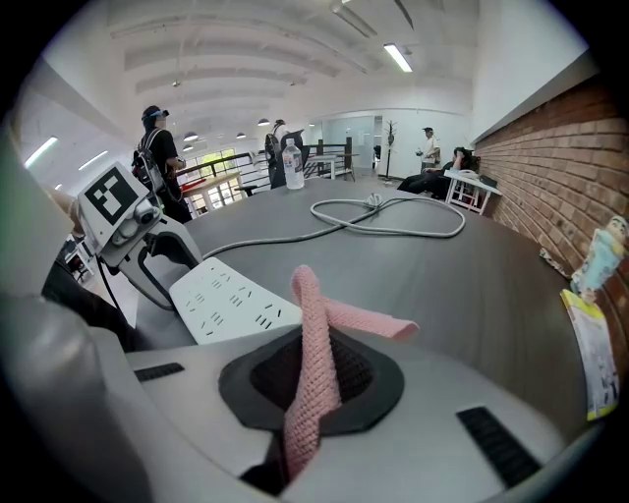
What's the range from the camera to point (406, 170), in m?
Approx. 3.952 meters.
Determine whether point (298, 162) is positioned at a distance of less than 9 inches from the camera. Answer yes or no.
No.
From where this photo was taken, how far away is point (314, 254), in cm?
Approx. 23.9 centimeters.
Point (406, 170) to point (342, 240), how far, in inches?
Approx. 206.8 inches.
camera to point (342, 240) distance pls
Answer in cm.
Approx. 26.9 centimeters.
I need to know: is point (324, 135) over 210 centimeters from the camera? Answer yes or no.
Yes.
